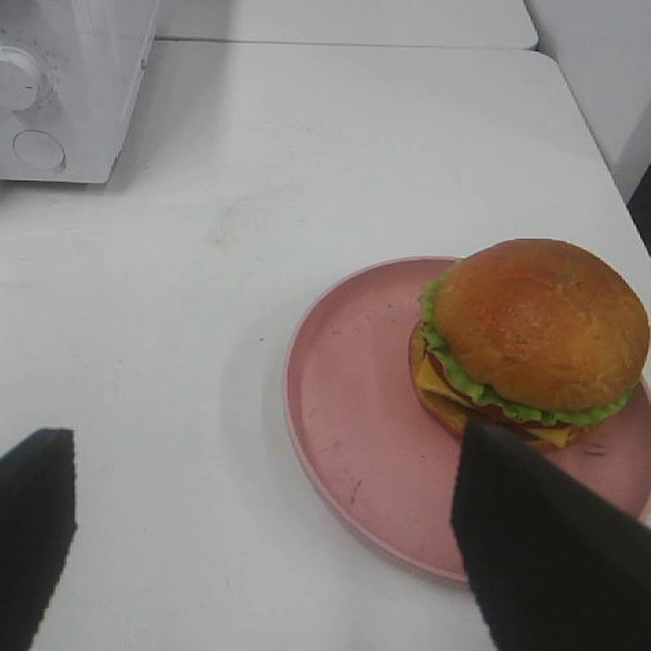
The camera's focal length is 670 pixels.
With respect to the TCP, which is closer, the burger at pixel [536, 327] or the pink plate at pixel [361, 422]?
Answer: burger
